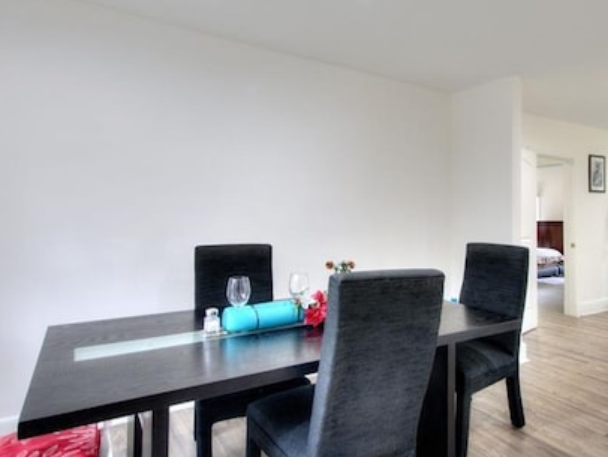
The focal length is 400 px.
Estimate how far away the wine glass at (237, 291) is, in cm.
179.5
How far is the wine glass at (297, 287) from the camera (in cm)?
191.6
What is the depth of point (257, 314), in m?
1.770
